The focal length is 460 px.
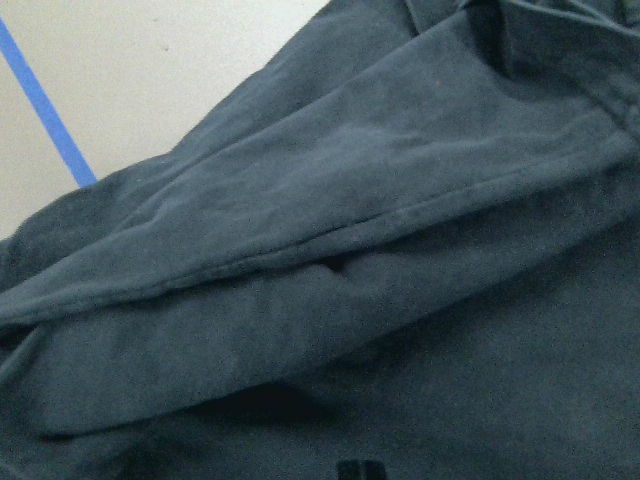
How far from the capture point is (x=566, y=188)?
156mm

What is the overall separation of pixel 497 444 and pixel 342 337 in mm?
69

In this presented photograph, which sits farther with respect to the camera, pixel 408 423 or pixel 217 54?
pixel 217 54

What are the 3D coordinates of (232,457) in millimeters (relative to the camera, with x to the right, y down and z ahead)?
(-33, 82, 174)

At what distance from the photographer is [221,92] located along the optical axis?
234 millimetres

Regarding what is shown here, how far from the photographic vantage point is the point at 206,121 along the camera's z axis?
20.9 cm

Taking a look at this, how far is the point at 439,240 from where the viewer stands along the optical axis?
15.3 centimetres

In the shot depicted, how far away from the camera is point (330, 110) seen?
18.6cm

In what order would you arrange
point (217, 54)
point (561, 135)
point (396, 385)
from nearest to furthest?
point (561, 135), point (396, 385), point (217, 54)

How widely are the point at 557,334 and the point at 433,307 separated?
0.052m

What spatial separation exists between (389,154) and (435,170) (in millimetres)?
17

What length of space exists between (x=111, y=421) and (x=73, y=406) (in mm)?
14

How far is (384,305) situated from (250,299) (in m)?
0.044

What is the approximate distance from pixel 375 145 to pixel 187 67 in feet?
0.429

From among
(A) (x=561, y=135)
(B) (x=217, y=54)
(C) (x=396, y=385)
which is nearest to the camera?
(A) (x=561, y=135)

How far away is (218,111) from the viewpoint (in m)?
0.210

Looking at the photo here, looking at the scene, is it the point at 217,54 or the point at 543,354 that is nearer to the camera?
the point at 543,354

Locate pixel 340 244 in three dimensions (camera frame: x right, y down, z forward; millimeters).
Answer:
(6, 2, 151)

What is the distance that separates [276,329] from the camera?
15.2 cm

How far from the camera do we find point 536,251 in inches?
6.16

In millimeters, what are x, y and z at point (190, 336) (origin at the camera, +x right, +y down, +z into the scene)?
(-44, 33, 156)

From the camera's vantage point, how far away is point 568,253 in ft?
0.566
